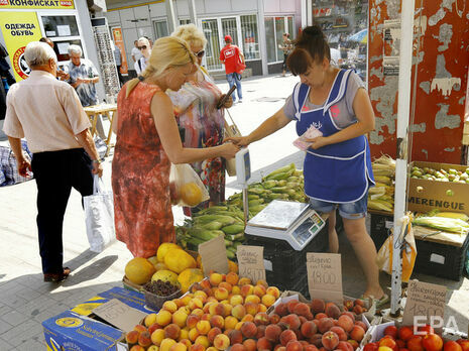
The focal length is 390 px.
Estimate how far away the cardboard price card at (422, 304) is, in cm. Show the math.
Opposite edges: (423, 281), (416, 325)
Physical size ~ 19.8 cm
Size in pixels = sqrt((423 - 416)**2 + (325 - 281)**2) = 45 px
Depth = focal length * physical size / size in pixels = 390 * 19.8 / 45 = 171.6 cm
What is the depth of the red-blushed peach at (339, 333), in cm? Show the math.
Opposite edges: (331, 326), (346, 340)
Physical size ~ 8.6 cm
Size in pixels = sqrt((346 - 331)**2 + (340 - 326)**2) = 21 px
Depth = focal length * physical size / size in pixels = 390 * 8.6 / 21 = 159.7 cm
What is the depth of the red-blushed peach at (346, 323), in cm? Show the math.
Opposite edges: (338, 318), (352, 328)
Physical size ~ 7.6 cm
Size in pixels = sqrt((352 - 338)**2 + (328 - 318)**2) = 17 px
Depth = focal length * physical size / size in pixels = 390 * 7.6 / 17 = 174.4 cm
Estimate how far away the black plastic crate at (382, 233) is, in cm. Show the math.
Opposite edges: (377, 212), (378, 251)
Physical size ~ 34.9 cm
Size in pixels = sqrt((378 - 377)**2 + (251 - 212)**2) = 39 px
Depth = focal length * physical size / size in pixels = 390 * 34.9 / 39 = 349.0 cm
